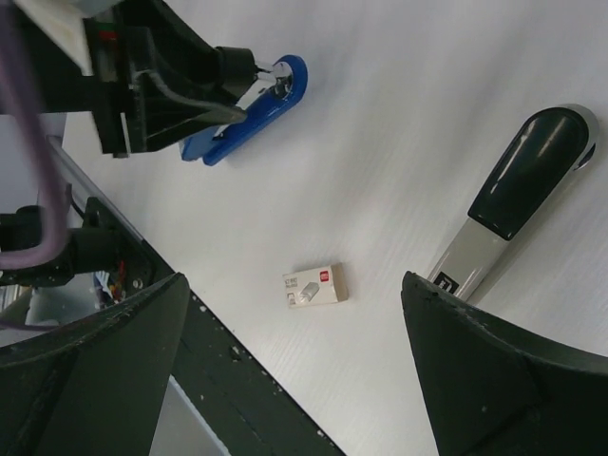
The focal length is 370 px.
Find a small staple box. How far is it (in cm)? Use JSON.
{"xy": [321, 285], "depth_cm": 30.2}
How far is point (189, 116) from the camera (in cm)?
24.6
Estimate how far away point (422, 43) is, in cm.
25.7
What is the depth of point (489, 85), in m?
0.23
